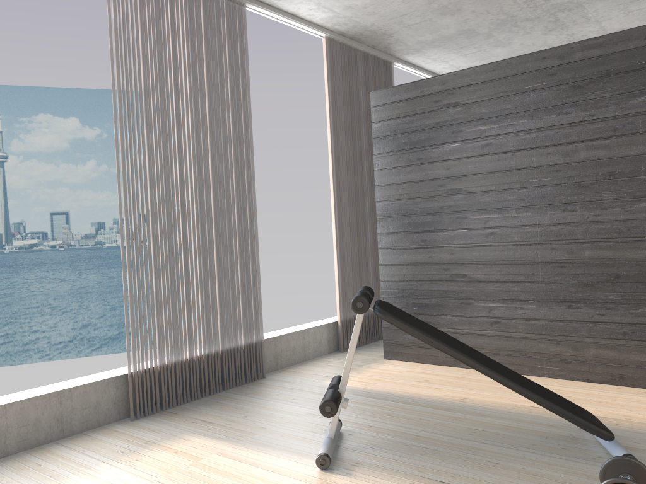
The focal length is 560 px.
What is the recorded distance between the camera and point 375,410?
3.20m

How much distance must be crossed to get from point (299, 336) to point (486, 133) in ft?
6.92

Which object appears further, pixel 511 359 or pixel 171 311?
pixel 511 359

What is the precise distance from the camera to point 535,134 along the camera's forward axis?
12.0 feet

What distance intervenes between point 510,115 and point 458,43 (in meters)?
1.81

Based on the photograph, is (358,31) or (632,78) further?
(358,31)

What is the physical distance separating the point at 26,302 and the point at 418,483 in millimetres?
31710

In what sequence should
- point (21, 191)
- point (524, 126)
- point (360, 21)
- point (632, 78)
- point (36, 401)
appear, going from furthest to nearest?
point (21, 191) → point (360, 21) → point (524, 126) → point (632, 78) → point (36, 401)

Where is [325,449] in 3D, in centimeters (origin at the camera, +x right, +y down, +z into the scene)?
(1, 92, 248)

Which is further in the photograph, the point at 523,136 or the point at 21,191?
the point at 21,191

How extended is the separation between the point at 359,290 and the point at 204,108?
1.83 metres

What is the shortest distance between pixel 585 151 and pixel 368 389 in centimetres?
204

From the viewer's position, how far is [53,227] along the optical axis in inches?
1183

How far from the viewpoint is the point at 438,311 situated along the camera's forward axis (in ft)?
13.7

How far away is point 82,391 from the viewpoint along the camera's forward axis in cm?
309

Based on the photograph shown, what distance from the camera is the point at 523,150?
373cm

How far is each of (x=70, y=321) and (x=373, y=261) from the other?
29046mm

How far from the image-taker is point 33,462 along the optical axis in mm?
2689

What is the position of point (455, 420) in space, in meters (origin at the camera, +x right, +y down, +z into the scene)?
(0.70, 0.95, 2.96)

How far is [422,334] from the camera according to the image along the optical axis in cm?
242

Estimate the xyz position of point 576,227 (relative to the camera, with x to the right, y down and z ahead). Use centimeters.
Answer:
(160, -9, 354)

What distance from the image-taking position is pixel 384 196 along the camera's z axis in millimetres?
4420

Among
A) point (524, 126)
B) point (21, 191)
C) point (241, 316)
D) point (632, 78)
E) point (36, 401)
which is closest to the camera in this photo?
point (36, 401)
